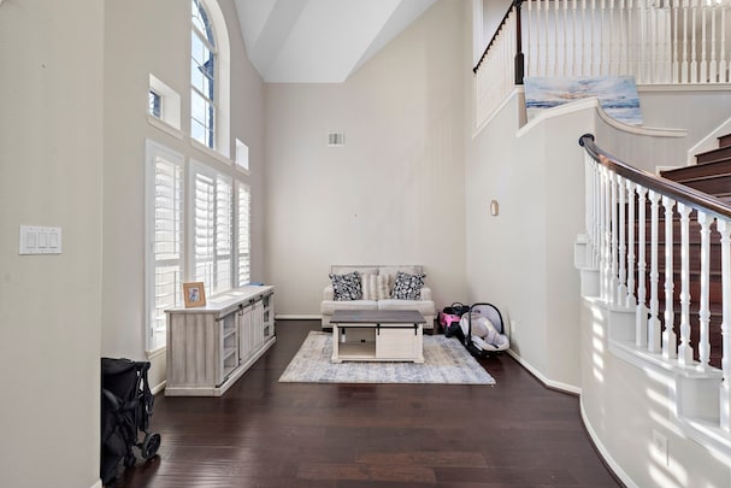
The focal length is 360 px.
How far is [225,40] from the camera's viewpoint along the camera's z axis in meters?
4.47

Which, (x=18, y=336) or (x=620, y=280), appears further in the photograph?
(x=620, y=280)

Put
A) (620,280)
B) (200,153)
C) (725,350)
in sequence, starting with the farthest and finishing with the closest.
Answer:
(200,153)
(620,280)
(725,350)

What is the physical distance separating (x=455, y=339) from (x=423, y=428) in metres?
2.42

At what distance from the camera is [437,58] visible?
5.92 meters

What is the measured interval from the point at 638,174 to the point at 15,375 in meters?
3.06

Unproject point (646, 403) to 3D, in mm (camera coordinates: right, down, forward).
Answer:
(1399, 793, 1776)

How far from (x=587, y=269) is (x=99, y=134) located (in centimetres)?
318

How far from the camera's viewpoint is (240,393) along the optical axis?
10.2 feet

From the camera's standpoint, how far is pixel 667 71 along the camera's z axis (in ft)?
12.8

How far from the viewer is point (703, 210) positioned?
1476 millimetres

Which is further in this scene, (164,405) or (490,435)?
(164,405)

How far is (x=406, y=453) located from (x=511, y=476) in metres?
0.60

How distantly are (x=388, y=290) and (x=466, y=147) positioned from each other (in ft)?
8.77

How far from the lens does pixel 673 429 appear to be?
159 cm

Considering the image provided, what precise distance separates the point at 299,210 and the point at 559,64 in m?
4.18

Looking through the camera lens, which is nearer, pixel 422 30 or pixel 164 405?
pixel 164 405

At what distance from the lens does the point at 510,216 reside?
13.3 feet

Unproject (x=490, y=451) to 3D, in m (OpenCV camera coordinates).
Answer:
(0.79, 1.30, 2.25)

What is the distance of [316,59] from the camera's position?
18.7 ft

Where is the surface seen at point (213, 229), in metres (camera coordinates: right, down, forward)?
(-1.74, -0.16, 4.07)

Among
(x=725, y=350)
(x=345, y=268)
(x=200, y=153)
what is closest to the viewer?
(x=725, y=350)

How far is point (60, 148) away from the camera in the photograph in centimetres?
166
